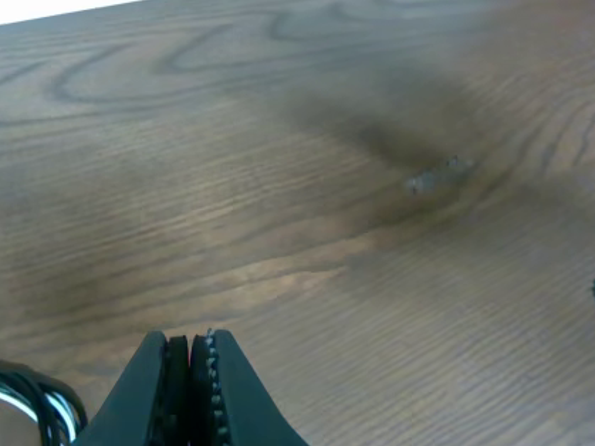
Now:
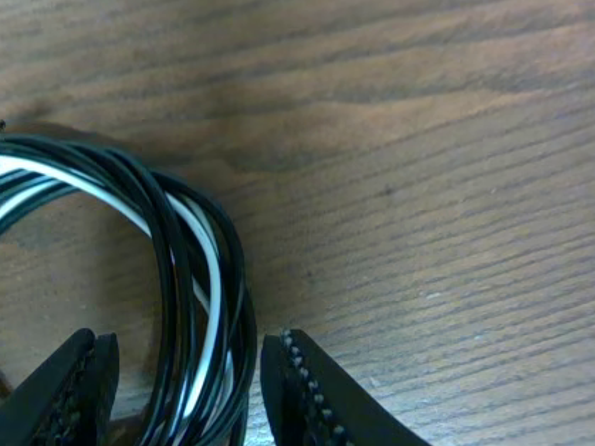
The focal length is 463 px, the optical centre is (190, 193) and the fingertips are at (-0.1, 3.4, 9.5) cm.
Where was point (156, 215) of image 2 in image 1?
[40, 407]
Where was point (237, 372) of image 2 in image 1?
out of view
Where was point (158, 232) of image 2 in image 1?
[41, 418]
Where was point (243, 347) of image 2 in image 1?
out of view
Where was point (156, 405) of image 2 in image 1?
out of view
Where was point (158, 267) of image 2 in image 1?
[41, 440]
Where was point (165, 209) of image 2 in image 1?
[45, 403]
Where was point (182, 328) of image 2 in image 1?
out of view
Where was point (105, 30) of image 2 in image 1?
[8, 300]
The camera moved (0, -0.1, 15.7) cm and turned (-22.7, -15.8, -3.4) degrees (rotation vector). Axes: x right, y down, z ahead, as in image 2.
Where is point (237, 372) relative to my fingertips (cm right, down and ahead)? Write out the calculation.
In image 1: out of view, so can't triangulate
Estimated depth ≈ 14.1 cm
Right of the camera = (x - centre x) × depth / focal length = (237 - 190) × 14.1 / 463 = 1.4 cm
Down from the camera = (y - centre y) × depth / focal length = (372 - 193) × 14.1 / 463 = 5.5 cm
Offset = (right, down, depth) - fingertips = (1.4, 5.5, 14.1) - (-0.1, 3.4, 9.5) = (1.5, 2.1, 4.6) cm
Between the fingers? no
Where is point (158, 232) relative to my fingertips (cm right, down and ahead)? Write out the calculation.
In image 1: (41, 418)
Lens distortion: small, but the point shifts too little to triangulate reliably
Estimated depth ≈ 14.5 cm
Right of the camera = (x - centre x) × depth / focal length = (158 - 190) × 14.5 / 463 = -1.0 cm
Down from the camera = (y - centre y) × depth / focal length = (232 - 193) × 14.5 / 463 = 1.2 cm
Offset = (right, down, depth) - fingertips = (-1.0, 1.2, 14.5) - (-0.1, 3.4, 9.5) = (-0.9, -2.2, 5.0) cm
Between the fingers? no
